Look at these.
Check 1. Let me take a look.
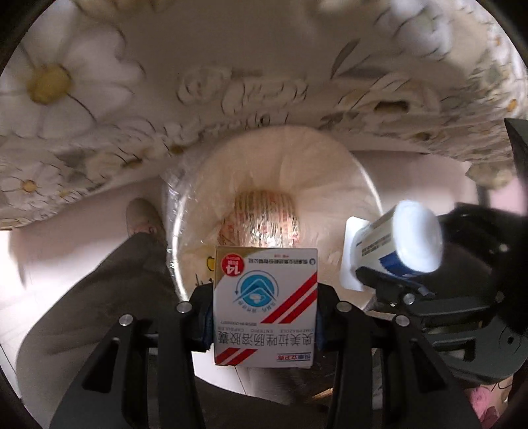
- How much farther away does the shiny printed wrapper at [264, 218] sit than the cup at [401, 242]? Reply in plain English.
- 34.1 cm more distance.
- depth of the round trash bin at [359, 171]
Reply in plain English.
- Looks like 21.5 cm.
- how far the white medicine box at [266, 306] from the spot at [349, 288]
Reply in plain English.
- Straight line: 9.2 cm.
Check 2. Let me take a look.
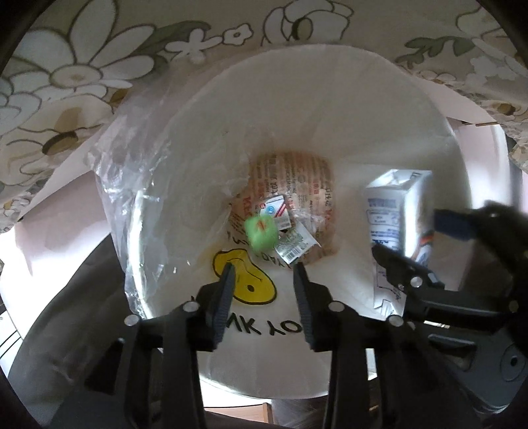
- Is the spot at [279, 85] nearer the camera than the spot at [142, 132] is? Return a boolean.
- false
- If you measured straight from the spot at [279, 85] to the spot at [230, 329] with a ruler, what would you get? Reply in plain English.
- They're about 19.6 cm apart.
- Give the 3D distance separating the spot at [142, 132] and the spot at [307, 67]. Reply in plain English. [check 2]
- About 8.6 cm apart.
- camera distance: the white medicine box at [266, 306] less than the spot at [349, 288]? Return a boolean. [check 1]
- true
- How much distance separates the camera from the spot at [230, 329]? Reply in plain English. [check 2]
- Depth: 16.7 cm.
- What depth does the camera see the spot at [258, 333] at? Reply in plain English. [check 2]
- It's 18.1 cm away.
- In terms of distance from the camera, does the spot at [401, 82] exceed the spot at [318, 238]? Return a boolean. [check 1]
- false
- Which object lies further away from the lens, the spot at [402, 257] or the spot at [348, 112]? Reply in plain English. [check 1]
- The spot at [348, 112], it's more distant.
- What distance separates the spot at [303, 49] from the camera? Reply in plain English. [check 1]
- 6.3 cm or so.
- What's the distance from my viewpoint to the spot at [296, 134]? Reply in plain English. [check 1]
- Roughly 20.7 cm.
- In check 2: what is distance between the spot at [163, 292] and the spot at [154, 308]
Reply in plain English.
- It comes to 1.2 cm.
